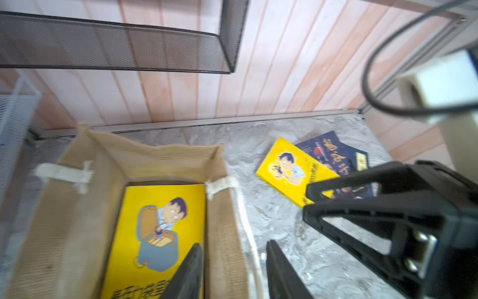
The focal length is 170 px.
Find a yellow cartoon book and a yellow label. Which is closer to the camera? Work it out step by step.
Yellow cartoon book: pixel (289, 169), depth ≈ 49.5 cm
Yellow label: pixel (361, 157), depth ≈ 58.9 cm
Compare the depths: 49.5 < 58.9
Answer: yellow cartoon book
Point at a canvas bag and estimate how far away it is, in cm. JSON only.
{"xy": [62, 261], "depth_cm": 16.6}
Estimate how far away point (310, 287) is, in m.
0.379
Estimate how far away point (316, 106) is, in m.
0.679
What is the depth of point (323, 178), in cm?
49.1
